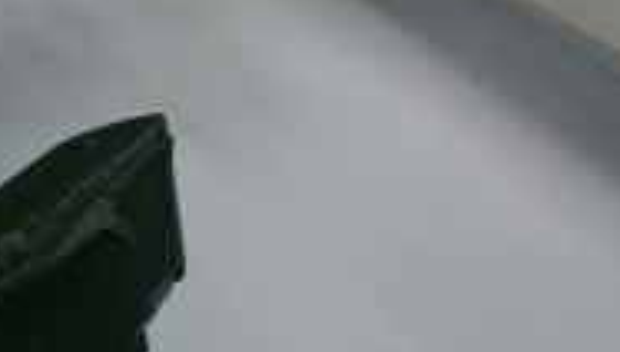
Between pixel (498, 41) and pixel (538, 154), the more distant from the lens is pixel (498, 41).
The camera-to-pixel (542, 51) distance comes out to 11.7in.
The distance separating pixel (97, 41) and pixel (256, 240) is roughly 6.2in.
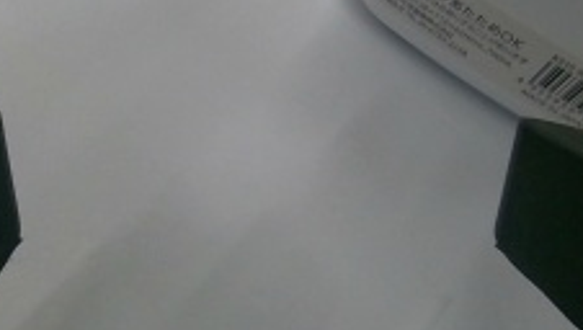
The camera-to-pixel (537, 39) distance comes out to 5.1in.
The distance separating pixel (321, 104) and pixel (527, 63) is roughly 1.9in.
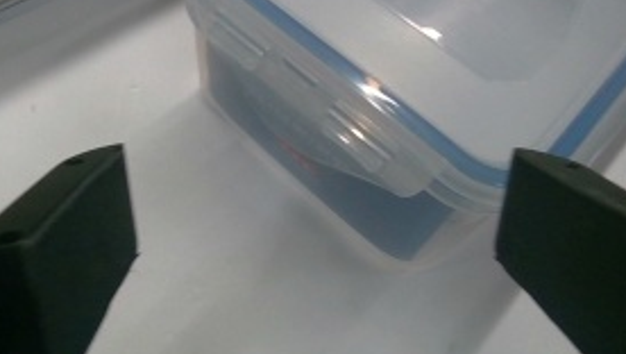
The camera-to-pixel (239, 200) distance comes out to 6.8in.
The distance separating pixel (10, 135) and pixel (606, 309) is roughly 7.2in.
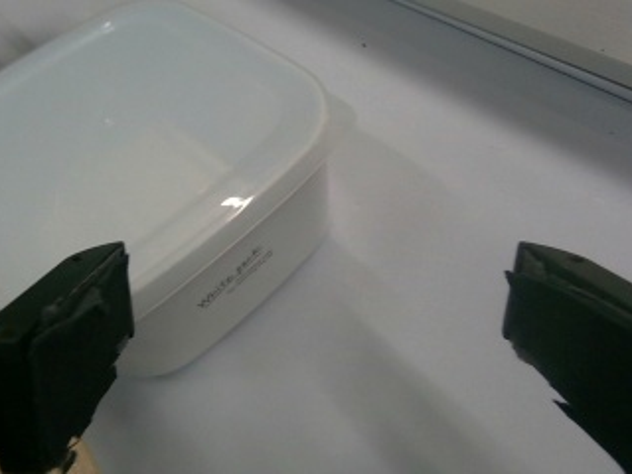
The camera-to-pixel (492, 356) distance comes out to 5.9in.
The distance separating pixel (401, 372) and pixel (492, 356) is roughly 1.2in.
